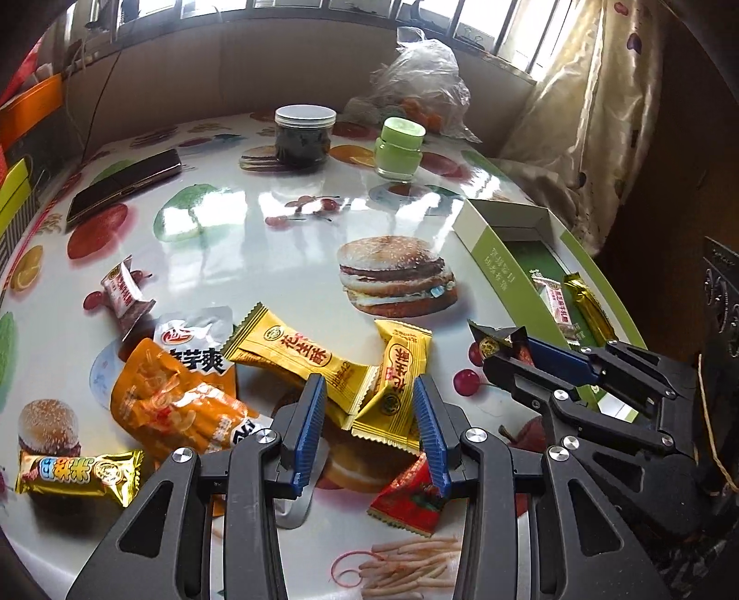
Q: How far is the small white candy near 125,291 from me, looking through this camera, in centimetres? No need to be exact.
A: It's 14 centimetres away.
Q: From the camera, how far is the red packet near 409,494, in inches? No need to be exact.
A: Maybe 5 inches.
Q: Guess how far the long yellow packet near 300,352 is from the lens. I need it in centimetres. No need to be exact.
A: Depth: 14 centimetres.
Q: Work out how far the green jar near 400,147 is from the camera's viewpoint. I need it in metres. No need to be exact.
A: 0.27 metres from the camera.
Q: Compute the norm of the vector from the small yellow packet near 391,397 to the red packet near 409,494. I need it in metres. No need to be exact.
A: I'd say 0.05 metres.
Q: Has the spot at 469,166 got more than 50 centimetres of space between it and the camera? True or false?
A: false
